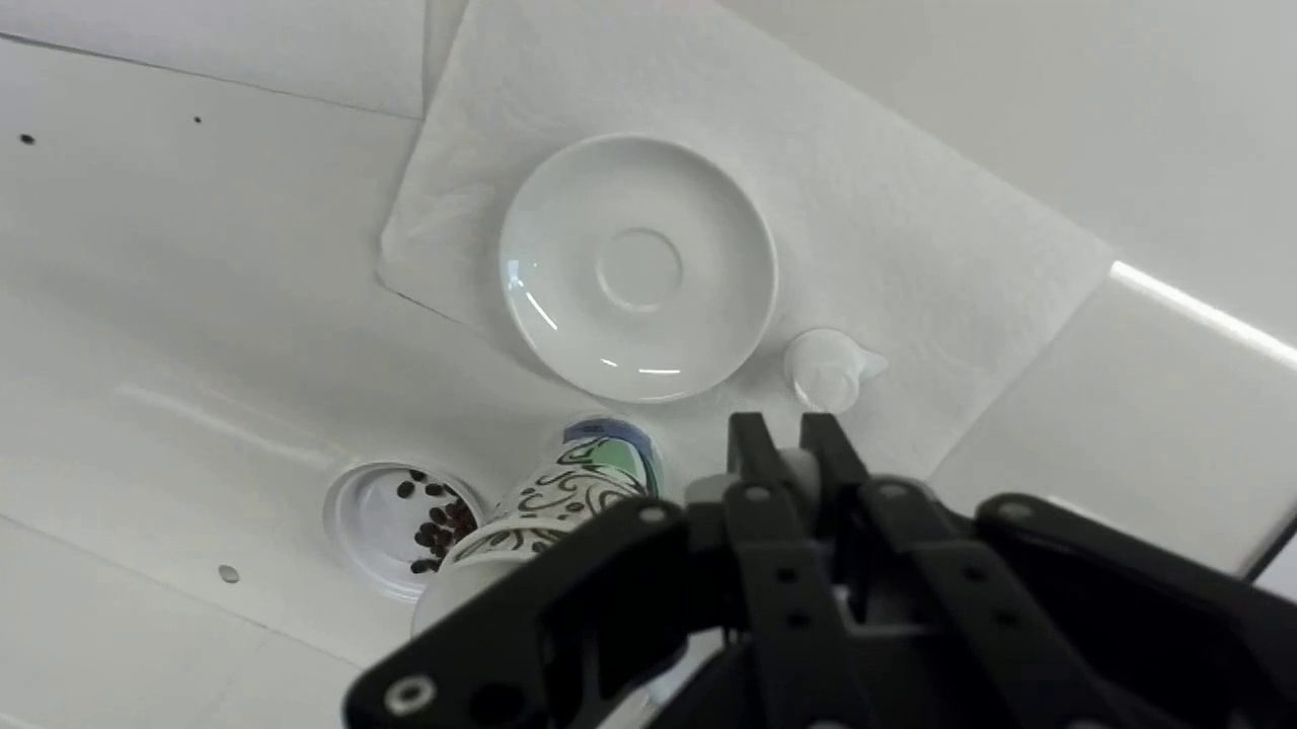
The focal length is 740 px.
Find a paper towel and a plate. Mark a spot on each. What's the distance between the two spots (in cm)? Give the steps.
Paper towel: pixel (934, 264), depth ~ 31.3 cm
Plate: pixel (636, 244), depth ~ 32.8 cm
Offset across the image ~ 12.6 cm
Depth offset = 32.8 - 31.3 = 1.5 cm
Distance = sqrt(offset across the image**2 + depth offset**2) = sqrt(12.6**2 + 1.5**2) = 12.7 cm
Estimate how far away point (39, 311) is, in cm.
40.1
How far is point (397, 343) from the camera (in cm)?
37.3
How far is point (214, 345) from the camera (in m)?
0.392
